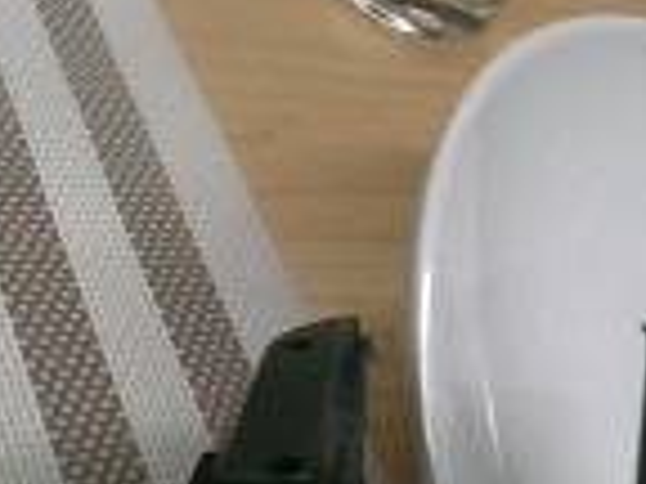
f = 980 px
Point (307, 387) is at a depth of 9.2cm.
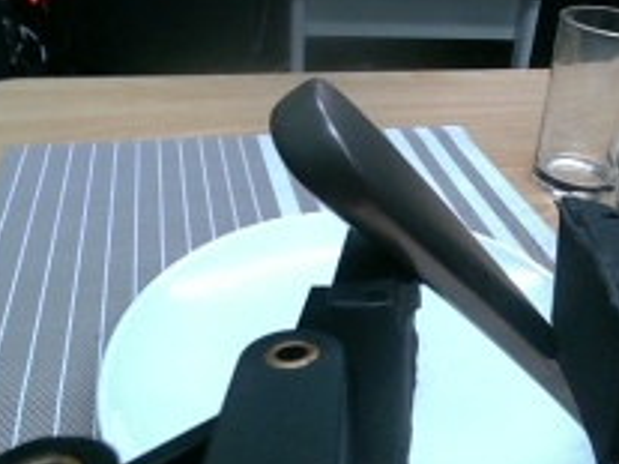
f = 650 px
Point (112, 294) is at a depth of 35.4cm.
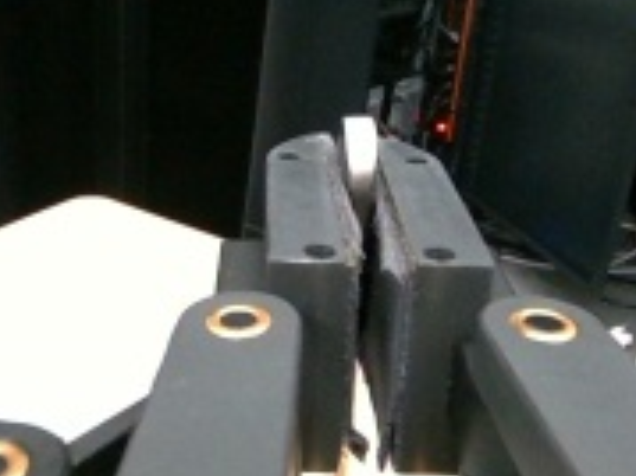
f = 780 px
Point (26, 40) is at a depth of 141.4cm.
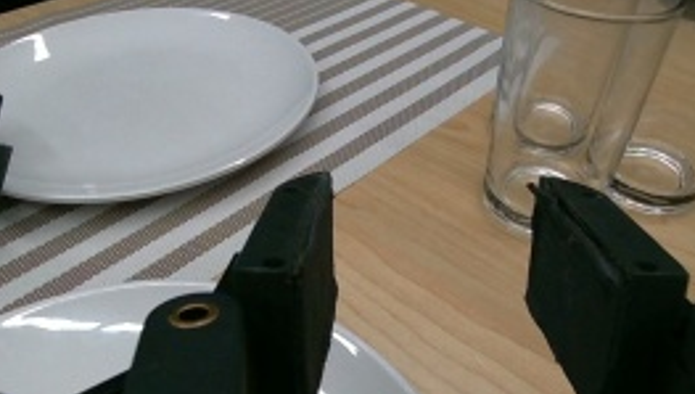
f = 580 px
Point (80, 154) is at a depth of 30.5cm.
